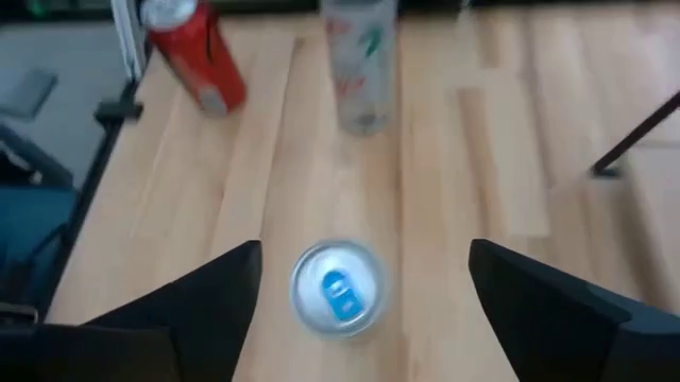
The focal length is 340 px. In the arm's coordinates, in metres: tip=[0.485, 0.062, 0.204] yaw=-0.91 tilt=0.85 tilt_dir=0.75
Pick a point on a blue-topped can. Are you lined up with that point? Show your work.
Blue-topped can: at (338, 288)
Spot straight below the gripper: (374, 298)
Gap right in the image ≈ -0.019 m
Gap up in the image ≈ 0.006 m
Image right, in the arm's axes = (cos(yaw), sin(yaw)) = (cos(-0.91), sin(-0.91)) = (0.614, -0.790)
Image up, in the arm's axes = (-sin(yaw), cos(yaw)) = (0.790, 0.614)
Move = gap right × image right + gap up × image up = -0.019 × (0.614, -0.790) + 0.006 × (0.790, 0.614) = (-0.007, 0.019) m
Goal = tip + move = (0.485, 0.062) + (-0.007, 0.019) = (0.478, 0.081) m
Length of the move = √((-0.007)² + 0.019²) = 0.02025 m
Lined up (within 0.02 m)? 0.02025 ≥ 0.02, so no
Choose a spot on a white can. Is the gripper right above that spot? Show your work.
White can: at (357, 19)
Spot straight below the gripper: (374, 298)
Gap right in the image ≈ -0.003 m
Gap up in the image ≈ 0.197 m
Image right, in the arm's axes = (cos(yaw), sin(yaw)) = (cos(-0.91), sin(-0.91)) = (0.614, -0.790)
Image up, in the arm's axes = (-sin(yaw), cos(yaw)) = (0.790, 0.614)
Move = gap right × image right + gap up × image up = -0.003 × (0.614, -0.790) + 0.197 × (0.790, 0.614) = (0.154, 0.123) m
Goal = tip + move = (0.485, 0.062) + (0.154, 0.123) = (0.639, 0.185) m
Length of the move = √(0.154² + 0.123²) = 0.197 m
Lined up (within 0.02 m)? 0.197 ≥ 0.02, so no
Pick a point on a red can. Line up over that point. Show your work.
Red can: at (181, 20)
Spot straight below the gripper: (374, 298)
Gap right in the image ≈ -0.165 m
Gap up in the image ≈ 0.254 m
Image right, in the arm's axes = (cos(yaw), sin(yaw)) = (cos(-0.91), sin(-0.91)) = (0.614, -0.790)
Image up, in the arm's axes = (-sin(yaw), cos(yaw)) = (0.790, 0.614)
Move = gap right × image right + gap up × image up = -0.165 × (0.614, -0.790) + 0.254 × (0.790, 0.614) = (0.099, 0.286) m
Goal = tip + move = (0.485, 0.062) + (0.099, 0.286) = (0.584, 0.348) m
Length of the move = √(0.099² + 0.286²) = 0.303 m
Lined up before moving (within 0.02 m)? 0.303 ≥ 0.02, so no
